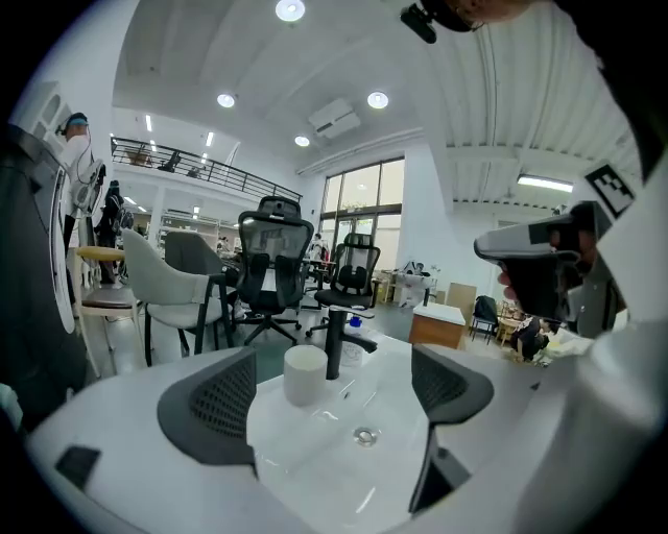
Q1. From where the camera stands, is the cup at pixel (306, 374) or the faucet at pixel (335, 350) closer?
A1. The cup is nearer the lens.

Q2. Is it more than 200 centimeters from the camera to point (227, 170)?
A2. yes

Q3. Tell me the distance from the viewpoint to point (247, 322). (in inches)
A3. The depth is 51.0 inches.

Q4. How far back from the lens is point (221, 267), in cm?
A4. Looks like 85.4 centimeters.

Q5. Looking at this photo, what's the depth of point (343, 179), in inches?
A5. About 221.2 inches from the camera.

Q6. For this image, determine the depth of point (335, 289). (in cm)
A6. 180.1 centimeters from the camera.

